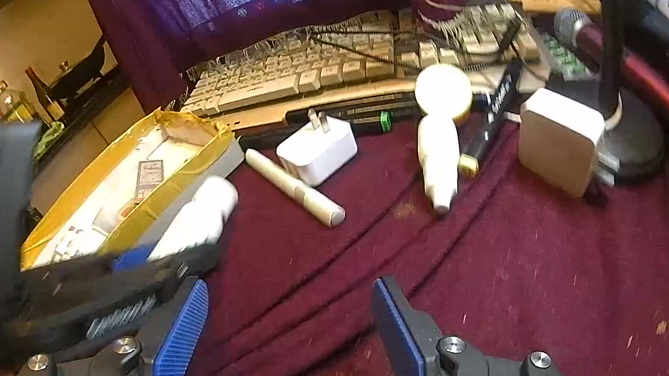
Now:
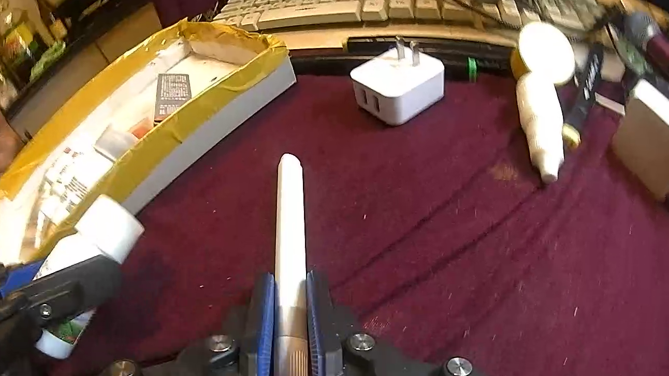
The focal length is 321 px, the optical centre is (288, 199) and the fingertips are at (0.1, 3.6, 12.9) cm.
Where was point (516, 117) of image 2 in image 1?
[417, 158]
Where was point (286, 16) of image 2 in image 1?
[239, 98]
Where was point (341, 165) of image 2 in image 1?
[273, 226]
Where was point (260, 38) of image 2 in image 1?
[212, 124]
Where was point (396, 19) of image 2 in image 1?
[329, 86]
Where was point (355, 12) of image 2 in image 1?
[293, 86]
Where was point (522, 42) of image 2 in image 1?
[419, 88]
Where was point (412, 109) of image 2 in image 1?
[328, 170]
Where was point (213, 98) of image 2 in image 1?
[176, 181]
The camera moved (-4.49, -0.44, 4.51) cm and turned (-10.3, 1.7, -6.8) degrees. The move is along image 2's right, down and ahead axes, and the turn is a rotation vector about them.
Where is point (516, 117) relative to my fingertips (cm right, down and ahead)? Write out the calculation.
Same point in image 1: (417, 158)
Lens distortion: too large to triangulate
Estimated depth ≈ 14.8 cm
Right of the camera ≈ 13.3 cm
Down from the camera ≈ -4.8 cm
From the fingertips = (right, down, depth) − fingertips = (13.3, -4.8, 14.8) − (0.1, 3.6, 12.9) = (13.2, -8.4, 1.9) cm
Would closing now pinch that exact spot? no
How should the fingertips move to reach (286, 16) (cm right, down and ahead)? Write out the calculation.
Same point in image 1: (239, 98)
Lens distortion: noticeable, but triangulation still works here
Corrected for the turn = (239, 98) rotated by (10.3, -1.7, 6.8) degrees = (242, 23)
Disparity in x = 242 − 286 = -44 px
Pixels from centre = 242 − 288 = -46 px
Depth = (focal length × move right − pixels from centre × move ahead) ÷ disparity = (321 × (-4.49) − (-46) × 4.51) ÷ (-44) = (-1441.29 − (-207.46)) ÷ (-44) = -1233.83 ÷ (-44) = 28.0 cm
Right of the camera ≈ -0.2 cm
Down from the camera ≈ -18.0 cm
From the fingertips = (right, down, depth) − fingertips = (-0.2, -18.0, 28.0) − (0.1, 3.6, 12.9) = (-0.3, -21.6, 15.1) cm
Would closing now pinch that exact spot? no
